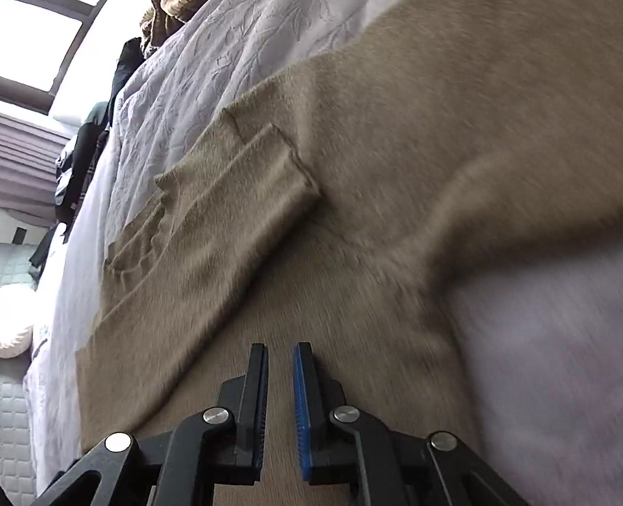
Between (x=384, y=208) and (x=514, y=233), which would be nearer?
(x=514, y=233)

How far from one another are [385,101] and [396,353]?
0.095m

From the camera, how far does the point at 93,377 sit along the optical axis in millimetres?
274

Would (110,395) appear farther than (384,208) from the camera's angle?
Yes

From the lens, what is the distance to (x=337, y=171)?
125mm

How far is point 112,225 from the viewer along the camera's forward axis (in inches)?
14.74

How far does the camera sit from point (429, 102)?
10.2cm

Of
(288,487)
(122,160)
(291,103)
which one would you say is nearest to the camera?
(288,487)

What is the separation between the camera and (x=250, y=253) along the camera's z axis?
144 millimetres

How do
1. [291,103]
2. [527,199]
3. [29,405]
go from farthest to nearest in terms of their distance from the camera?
[29,405], [291,103], [527,199]

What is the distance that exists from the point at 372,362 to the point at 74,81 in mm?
1992

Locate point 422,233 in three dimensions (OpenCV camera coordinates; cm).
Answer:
(3.3, -0.6, 9.0)

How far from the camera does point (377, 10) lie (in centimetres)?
14.1

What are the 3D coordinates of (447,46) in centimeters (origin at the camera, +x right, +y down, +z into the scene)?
(5.5, -8.1, 9.7)

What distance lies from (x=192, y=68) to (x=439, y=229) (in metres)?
0.322

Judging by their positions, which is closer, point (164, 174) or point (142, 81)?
point (164, 174)

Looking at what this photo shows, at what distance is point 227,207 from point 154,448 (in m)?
0.140

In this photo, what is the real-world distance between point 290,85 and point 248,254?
0.102 meters

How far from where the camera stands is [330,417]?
0.071m

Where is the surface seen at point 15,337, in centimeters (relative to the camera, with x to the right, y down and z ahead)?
(-121.2, 33.5, 85.1)

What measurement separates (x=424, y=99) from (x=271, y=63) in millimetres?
141

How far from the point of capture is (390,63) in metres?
0.120

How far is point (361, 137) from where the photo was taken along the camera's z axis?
12.1 centimetres
